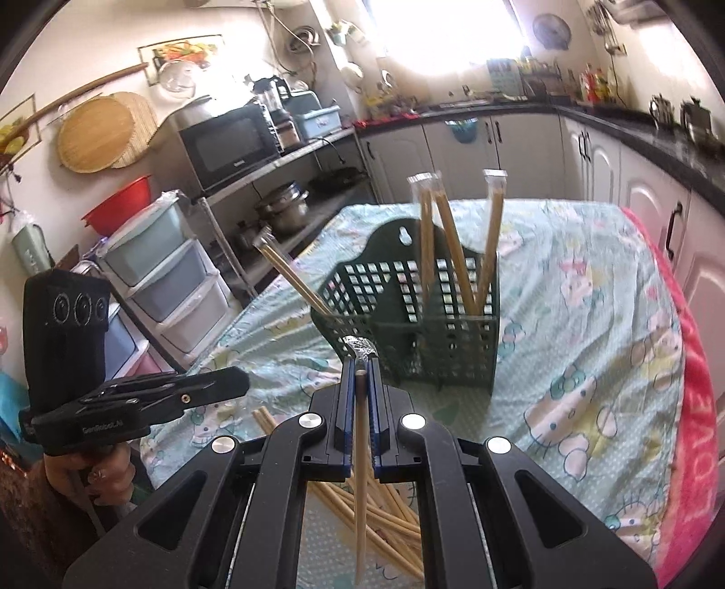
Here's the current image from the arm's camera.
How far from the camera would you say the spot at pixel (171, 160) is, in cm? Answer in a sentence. The range from the camera to the spot at pixel (171, 160) is 77.8 cm.
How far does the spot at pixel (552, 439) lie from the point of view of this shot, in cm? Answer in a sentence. The distance between the lens and the spot at pixel (552, 439) is 18.5 cm.
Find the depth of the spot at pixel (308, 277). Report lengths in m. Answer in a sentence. The camera is separated from the spot at pixel (308, 277) by 0.566 m.
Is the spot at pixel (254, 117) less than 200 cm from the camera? Yes
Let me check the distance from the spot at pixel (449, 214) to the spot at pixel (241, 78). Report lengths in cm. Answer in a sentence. From the spot at pixel (449, 214) to the spot at pixel (241, 78) it is 174.9 cm.
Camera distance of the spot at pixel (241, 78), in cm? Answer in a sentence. The spot at pixel (241, 78) appears at a camera distance of 116.2 cm.
